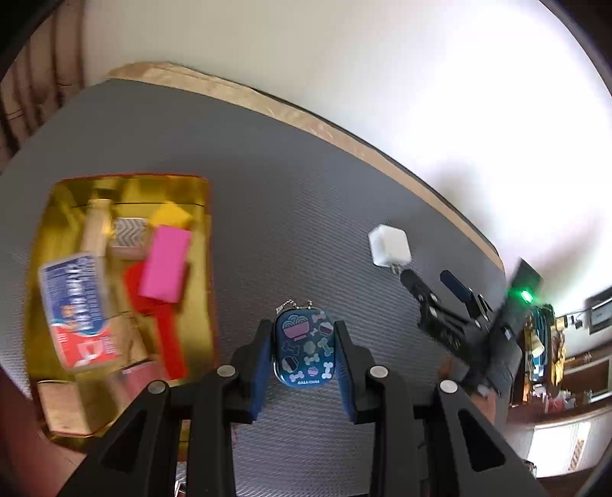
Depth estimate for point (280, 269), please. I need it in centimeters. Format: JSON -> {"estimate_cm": 24.4}
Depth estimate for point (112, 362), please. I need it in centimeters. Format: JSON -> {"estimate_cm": 11.8}
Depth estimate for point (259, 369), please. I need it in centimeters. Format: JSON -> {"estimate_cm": 8.0}
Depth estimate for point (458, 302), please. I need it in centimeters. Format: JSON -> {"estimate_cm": 35.0}
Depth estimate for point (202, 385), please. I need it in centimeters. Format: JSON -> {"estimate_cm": 6.6}
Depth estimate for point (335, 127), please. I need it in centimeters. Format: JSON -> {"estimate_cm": 40.2}
